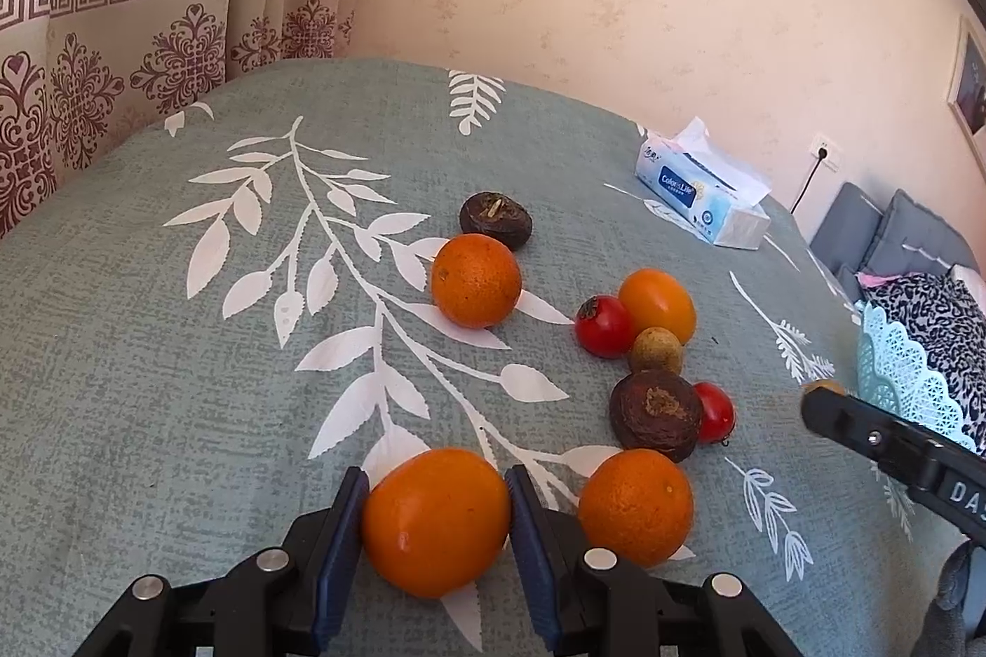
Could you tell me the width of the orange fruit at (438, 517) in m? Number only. 0.039
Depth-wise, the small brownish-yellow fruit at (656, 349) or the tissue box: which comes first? small brownish-yellow fruit
